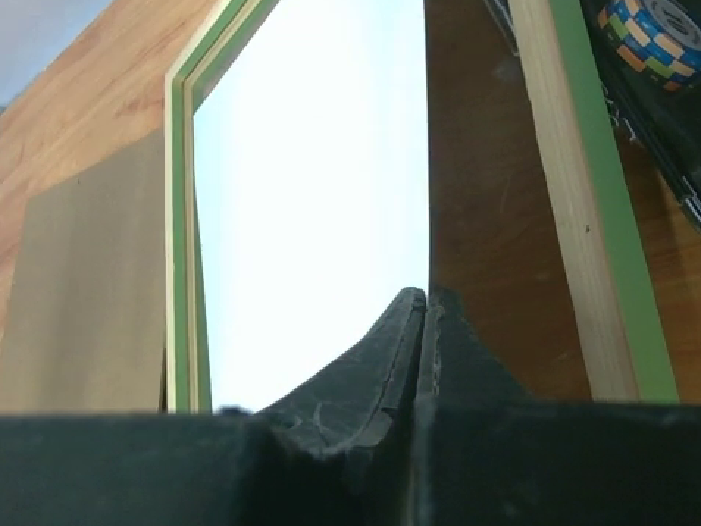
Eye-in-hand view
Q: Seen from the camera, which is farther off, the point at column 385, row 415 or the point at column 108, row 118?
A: the point at column 108, row 118
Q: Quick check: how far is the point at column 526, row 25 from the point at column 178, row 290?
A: 309 millimetres
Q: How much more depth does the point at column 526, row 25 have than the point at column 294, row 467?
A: 145 millimetres
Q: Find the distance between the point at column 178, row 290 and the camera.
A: 434 millimetres
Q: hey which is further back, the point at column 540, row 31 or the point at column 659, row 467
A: the point at column 540, row 31
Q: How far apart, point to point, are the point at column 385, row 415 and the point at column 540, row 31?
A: 150 millimetres
